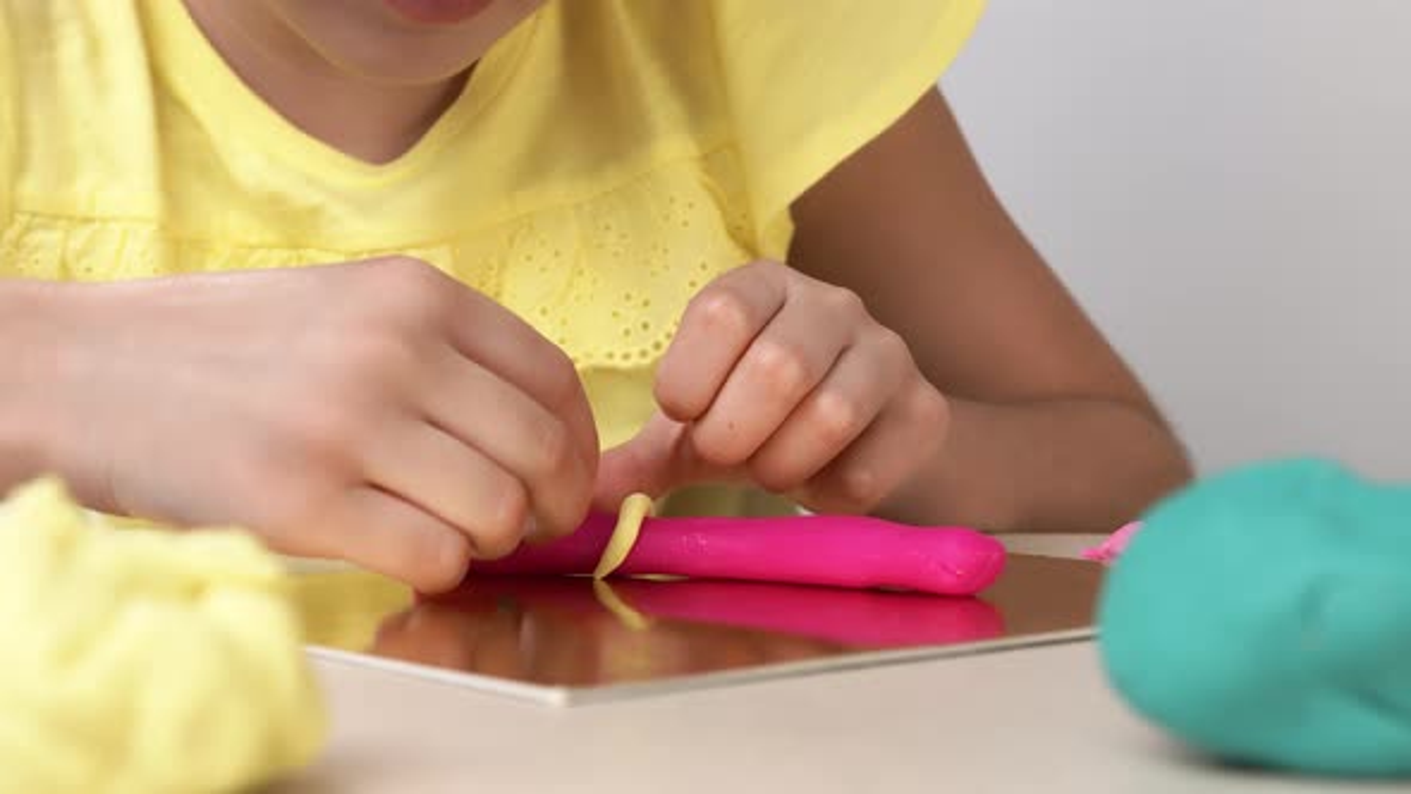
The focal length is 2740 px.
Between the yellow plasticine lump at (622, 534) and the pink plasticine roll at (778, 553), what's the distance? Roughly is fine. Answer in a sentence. I get 4 cm.
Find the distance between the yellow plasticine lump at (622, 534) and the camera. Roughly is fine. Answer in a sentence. That's 61 cm.
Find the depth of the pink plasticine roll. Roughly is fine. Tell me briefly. 60 cm or so.
